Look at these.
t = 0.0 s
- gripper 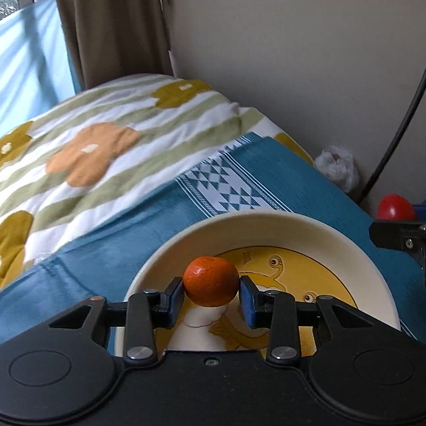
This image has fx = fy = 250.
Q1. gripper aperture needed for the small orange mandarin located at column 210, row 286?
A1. About 3.2 centimetres.

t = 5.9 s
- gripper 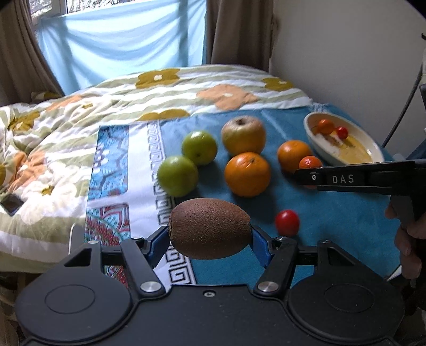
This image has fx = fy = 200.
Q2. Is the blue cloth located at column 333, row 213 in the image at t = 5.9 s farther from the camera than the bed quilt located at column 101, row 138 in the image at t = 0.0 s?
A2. No.

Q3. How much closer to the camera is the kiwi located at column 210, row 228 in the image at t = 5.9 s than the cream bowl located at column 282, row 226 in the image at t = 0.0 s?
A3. 6.9 centimetres.

